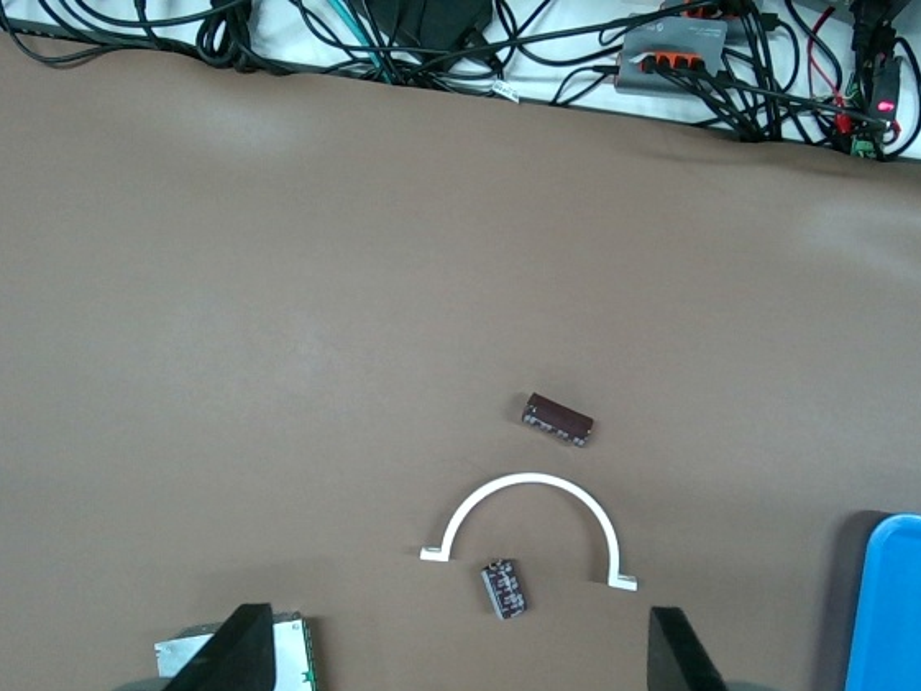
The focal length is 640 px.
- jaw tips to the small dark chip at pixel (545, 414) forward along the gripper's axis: 42.1 centimetres
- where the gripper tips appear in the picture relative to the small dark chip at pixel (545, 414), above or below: Below
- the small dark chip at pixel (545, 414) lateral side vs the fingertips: Right
